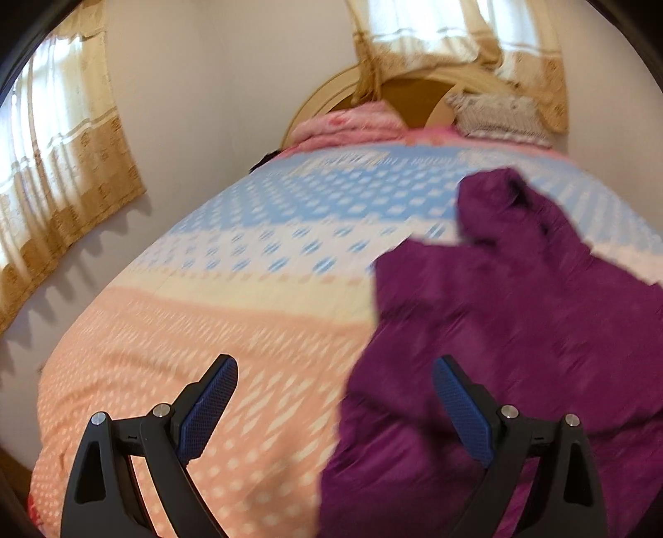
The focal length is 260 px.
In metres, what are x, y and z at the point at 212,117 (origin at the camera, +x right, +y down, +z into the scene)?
(-0.954, -1.323, 1.519)

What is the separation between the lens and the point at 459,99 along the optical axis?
105.0cm

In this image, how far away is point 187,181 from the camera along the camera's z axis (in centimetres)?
147.8

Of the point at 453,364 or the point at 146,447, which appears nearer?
the point at 146,447

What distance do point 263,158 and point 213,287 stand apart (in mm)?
1613

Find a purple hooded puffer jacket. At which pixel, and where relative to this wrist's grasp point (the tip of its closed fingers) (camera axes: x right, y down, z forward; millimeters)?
(518, 331), offset (166, 7, 52)

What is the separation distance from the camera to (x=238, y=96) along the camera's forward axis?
1504mm

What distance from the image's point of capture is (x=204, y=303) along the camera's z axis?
13.06 inches

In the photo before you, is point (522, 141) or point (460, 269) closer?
point (460, 269)

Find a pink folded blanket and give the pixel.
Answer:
[352,124]

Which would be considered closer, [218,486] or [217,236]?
[218,486]

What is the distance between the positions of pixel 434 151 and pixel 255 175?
72.2 cm

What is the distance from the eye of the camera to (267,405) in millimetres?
199

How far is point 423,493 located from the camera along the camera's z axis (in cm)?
10.8

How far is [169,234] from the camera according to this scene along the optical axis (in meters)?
0.61

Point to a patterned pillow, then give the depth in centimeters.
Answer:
[497, 116], 93.0 centimeters

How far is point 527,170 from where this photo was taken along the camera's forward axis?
1.878 ft

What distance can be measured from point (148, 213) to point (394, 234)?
1.55 meters

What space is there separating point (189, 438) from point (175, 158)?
186.4 cm

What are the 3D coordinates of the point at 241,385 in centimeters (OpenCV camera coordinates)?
(-8.7, 9.5, 21.9)
